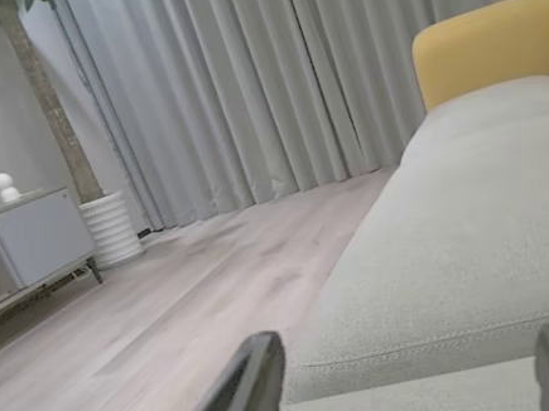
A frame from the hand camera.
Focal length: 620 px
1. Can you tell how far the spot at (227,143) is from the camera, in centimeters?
Looks like 406.1 centimeters.
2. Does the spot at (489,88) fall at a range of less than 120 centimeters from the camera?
No.
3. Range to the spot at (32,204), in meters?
2.999 meters.
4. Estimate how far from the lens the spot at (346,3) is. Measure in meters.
The depth is 3.650 meters.
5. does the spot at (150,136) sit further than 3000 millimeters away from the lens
Yes.
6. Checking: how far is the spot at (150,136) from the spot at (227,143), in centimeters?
It's about 49.0 centimeters.
